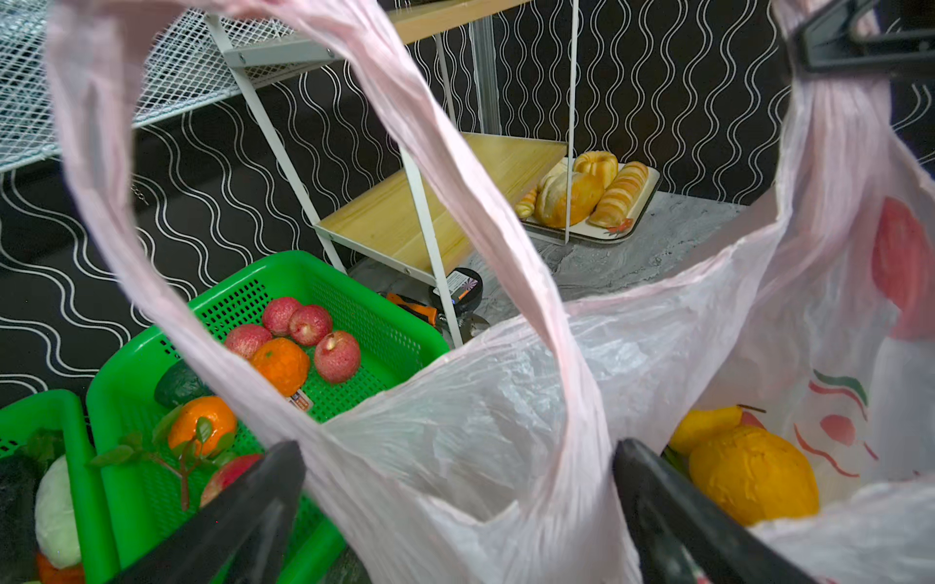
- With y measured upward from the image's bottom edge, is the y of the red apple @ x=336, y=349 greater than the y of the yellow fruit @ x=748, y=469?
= yes
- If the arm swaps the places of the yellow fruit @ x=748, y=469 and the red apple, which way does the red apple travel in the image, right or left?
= right
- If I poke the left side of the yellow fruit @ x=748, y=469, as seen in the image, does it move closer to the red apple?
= no
